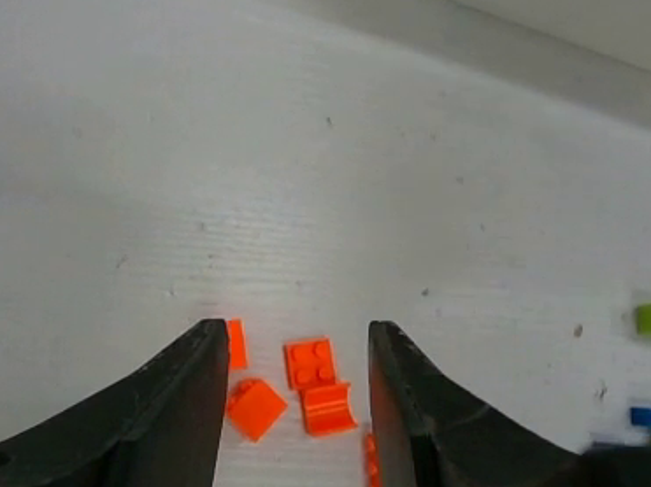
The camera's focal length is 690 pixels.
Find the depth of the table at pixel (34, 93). 8.9 inches
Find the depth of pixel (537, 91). 11.6 inches
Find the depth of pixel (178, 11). 9.8 inches
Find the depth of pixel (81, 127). 9.0 inches
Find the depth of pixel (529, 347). 10.6 inches
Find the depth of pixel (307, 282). 9.6 inches
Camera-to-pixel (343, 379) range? 9.5 inches
